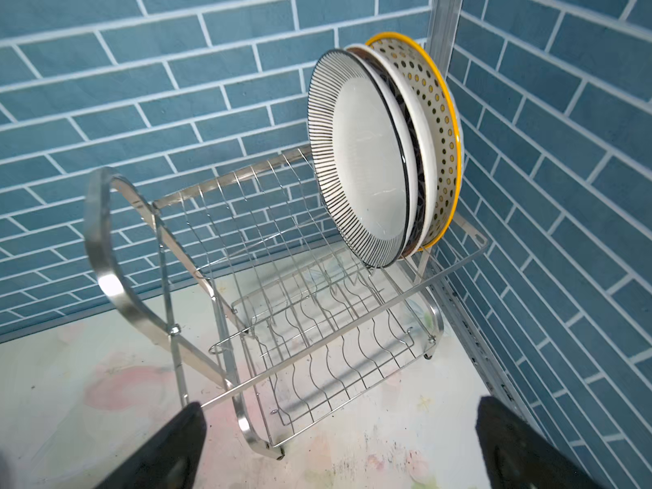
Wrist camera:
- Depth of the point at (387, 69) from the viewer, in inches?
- The point at (387, 69) sits about 8.8 in away.
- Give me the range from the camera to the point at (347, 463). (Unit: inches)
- I'd estimate 17.3 in.
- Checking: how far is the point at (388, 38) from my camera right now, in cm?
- It's 25.1 cm away.
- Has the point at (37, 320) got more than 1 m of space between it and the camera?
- no
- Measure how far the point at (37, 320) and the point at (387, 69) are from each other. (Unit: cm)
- They're about 90.6 cm apart.
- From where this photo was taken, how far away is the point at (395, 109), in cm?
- Depth: 21.4 cm.
